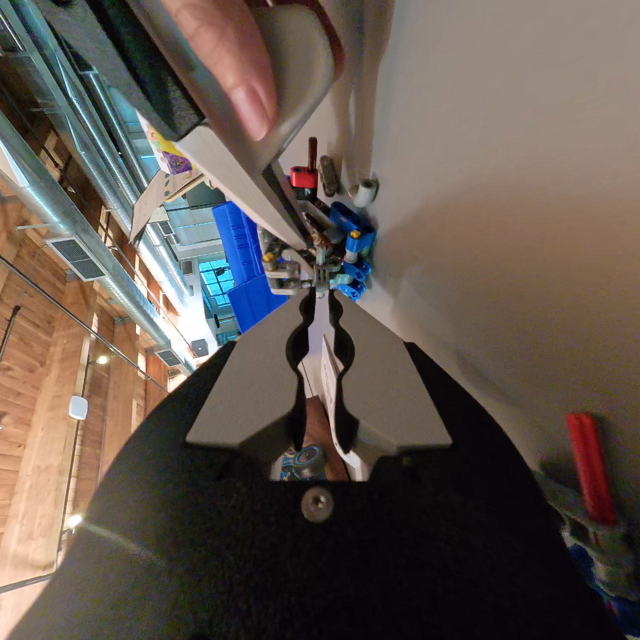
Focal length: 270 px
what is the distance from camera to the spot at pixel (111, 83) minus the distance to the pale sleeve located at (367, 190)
-0.042m
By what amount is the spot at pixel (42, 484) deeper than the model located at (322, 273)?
2.502m
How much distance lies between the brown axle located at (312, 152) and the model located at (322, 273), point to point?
0.068m
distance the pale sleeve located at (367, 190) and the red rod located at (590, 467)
0.115m
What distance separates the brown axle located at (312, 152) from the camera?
0.148m
